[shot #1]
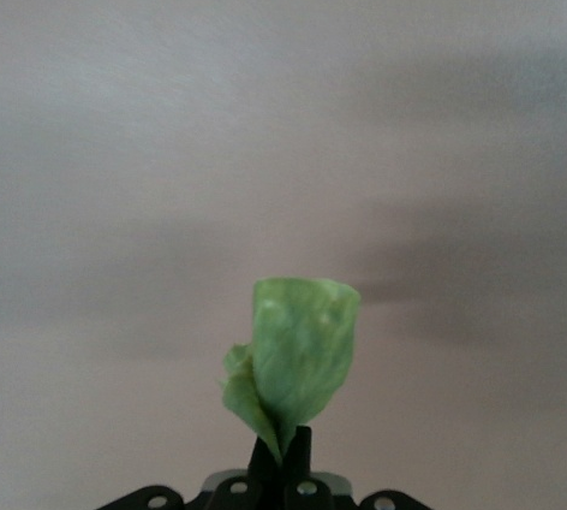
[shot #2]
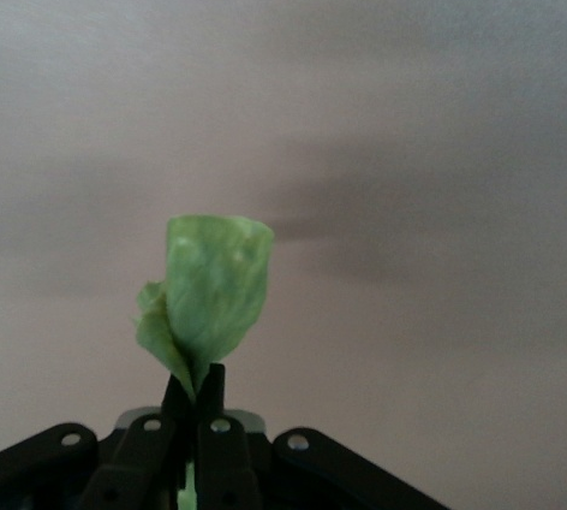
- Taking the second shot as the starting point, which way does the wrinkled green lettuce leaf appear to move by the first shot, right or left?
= right
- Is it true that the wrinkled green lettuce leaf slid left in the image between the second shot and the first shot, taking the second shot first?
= no
